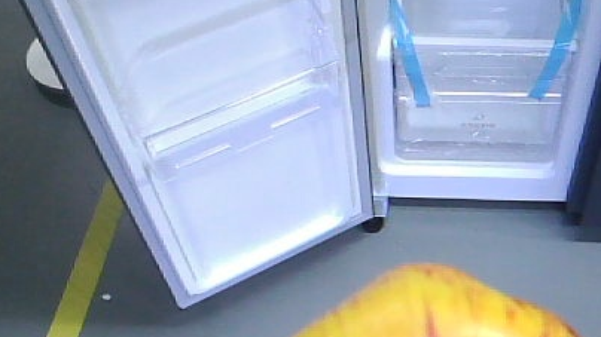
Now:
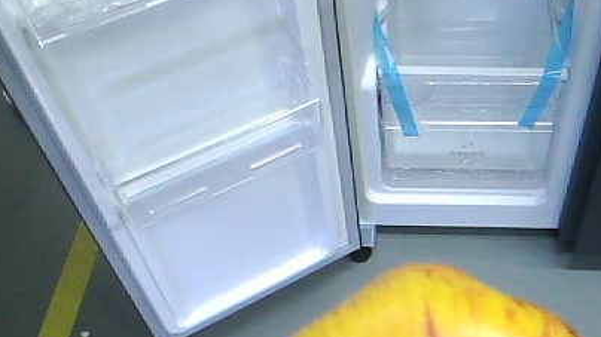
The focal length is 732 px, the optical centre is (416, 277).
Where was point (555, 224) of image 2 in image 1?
[563, 198]
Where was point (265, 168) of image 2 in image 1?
[285, 130]
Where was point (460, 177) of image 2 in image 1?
[471, 150]
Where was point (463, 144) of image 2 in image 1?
[474, 116]
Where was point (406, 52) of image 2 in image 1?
[420, 25]
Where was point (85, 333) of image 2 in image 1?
[107, 296]
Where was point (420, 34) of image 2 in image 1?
[434, 9]
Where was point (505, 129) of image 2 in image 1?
[515, 101]
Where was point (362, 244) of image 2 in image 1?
[374, 213]
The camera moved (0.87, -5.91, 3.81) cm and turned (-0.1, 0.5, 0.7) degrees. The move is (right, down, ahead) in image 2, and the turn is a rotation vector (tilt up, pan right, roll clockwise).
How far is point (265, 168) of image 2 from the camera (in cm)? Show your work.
Match in image 1: (285, 130)
Lens distortion: small
With the camera's turn undone = (285, 130) rotated by (0.1, -0.5, -0.7) degrees = (277, 130)
Disparity in y = 130 − 168 = -38 px
Pixels from centre = 130 − 277 = -147 px
Depth = (focal length × move down − pixels from centre × move ahead) ÷ disparity = (732 × (-5.91) − (-147) × 3.81) ÷ (-38) = (-4326.12 − (-560.07)) ÷ (-38) = -3766.05 ÷ (-38) = 99.1 cm
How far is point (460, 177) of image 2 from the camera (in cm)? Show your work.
Match in image 1: (471, 150)
Lens distortion: small
With the camera's turn undone = (471, 150) rotated by (0.1, -0.5, -0.7) degrees = (463, 148)
Disparity in y = 148 − 177 = -29 px
Pixels from centre = 148 − 277 = -129 px
Depth = (focal length × move down − pixels from centre × move ahead) ÷ disparity = (732 × (-5.91) − (-129) × 3.81) ÷ (-29) = (-4326.12 − (-491.49)) ÷ (-29) = -3834.63 ÷ (-29) = 132.2 cm
